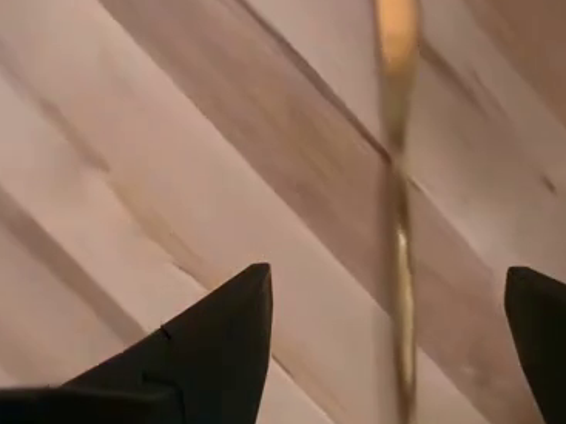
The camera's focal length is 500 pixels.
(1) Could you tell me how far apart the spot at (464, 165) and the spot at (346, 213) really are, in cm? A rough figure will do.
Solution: 5 cm
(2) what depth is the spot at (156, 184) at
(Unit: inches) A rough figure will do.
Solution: 8 in
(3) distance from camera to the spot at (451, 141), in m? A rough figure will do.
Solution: 0.18 m
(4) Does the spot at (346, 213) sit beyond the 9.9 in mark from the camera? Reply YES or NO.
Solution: NO
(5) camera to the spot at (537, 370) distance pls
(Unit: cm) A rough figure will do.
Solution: 9 cm
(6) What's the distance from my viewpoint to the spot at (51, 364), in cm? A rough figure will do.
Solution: 25 cm
